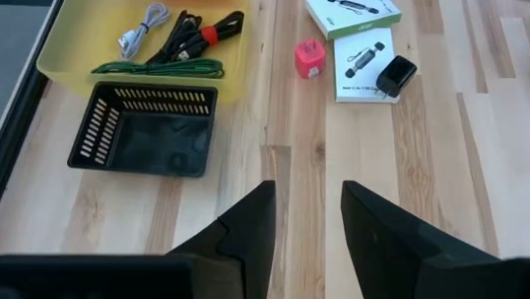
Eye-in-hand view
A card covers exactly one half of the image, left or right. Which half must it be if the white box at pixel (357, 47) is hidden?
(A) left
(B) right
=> (B) right
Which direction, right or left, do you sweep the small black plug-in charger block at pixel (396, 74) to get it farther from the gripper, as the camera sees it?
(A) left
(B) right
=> (B) right
